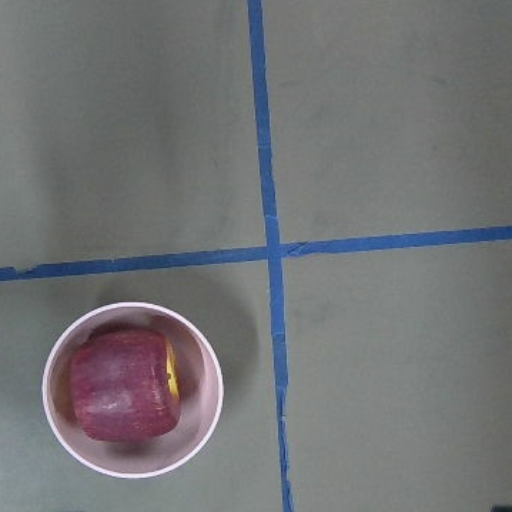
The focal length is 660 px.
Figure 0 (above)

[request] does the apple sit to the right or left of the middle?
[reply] left
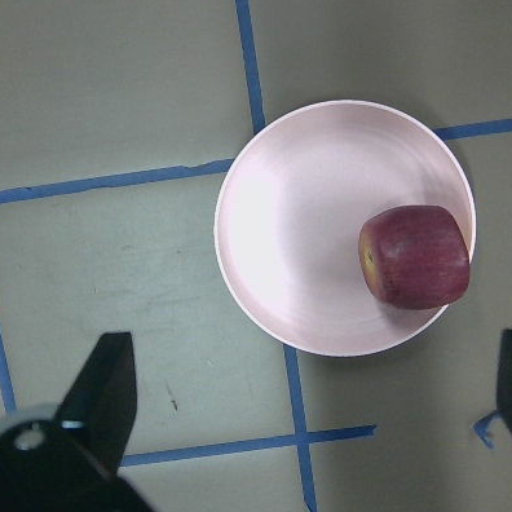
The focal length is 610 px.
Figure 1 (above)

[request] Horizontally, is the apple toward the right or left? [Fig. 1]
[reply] right
